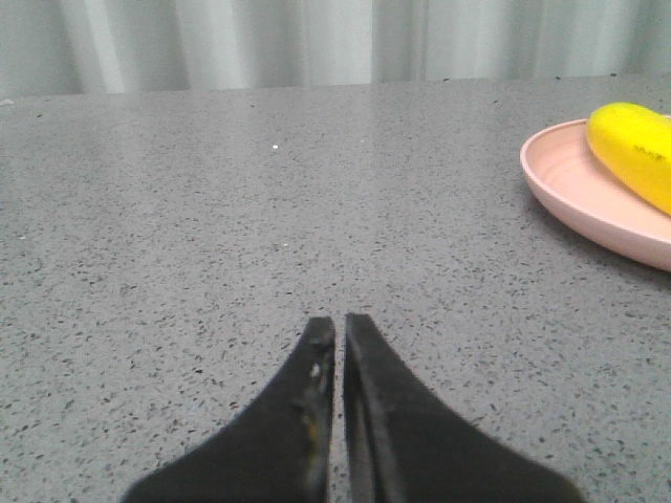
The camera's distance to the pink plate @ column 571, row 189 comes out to 0.317 m.
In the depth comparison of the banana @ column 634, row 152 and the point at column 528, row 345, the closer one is the point at column 528, row 345.
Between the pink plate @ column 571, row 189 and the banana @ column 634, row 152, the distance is 0.039 m.
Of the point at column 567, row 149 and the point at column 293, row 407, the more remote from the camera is the point at column 567, row 149.
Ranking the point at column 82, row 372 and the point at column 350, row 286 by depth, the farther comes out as the point at column 350, row 286.
